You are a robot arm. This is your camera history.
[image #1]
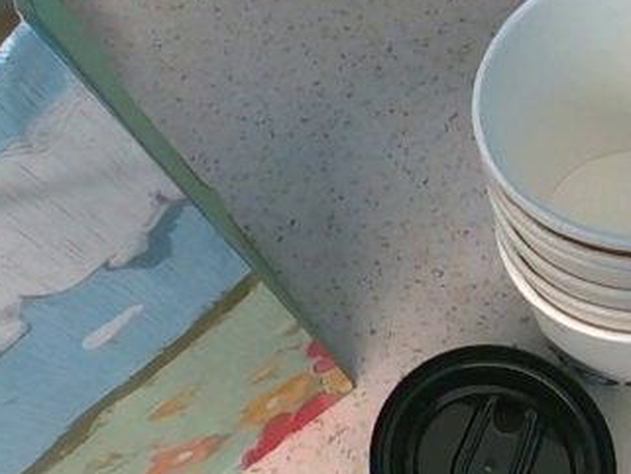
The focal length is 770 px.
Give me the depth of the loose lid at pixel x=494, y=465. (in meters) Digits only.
0.303

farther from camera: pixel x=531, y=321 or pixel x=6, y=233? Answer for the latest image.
pixel x=531, y=321

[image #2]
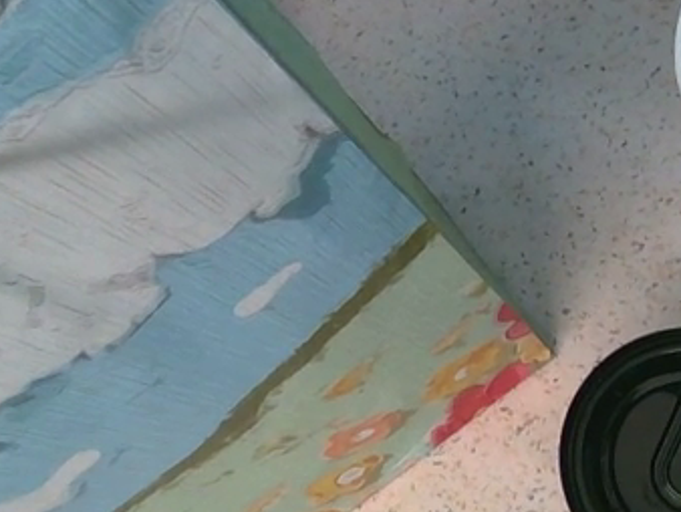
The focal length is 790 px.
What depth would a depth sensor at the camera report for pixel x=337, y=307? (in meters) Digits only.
0.226

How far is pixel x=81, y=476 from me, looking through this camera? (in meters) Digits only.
0.228

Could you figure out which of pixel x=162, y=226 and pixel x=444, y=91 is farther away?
pixel x=444, y=91

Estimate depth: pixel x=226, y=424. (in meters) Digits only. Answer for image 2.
0.244

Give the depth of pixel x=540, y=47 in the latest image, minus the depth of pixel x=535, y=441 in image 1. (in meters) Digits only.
0.105

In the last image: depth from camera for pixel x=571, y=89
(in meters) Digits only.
0.387

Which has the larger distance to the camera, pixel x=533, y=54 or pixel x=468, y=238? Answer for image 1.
pixel x=468, y=238

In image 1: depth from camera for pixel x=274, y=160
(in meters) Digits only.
0.447

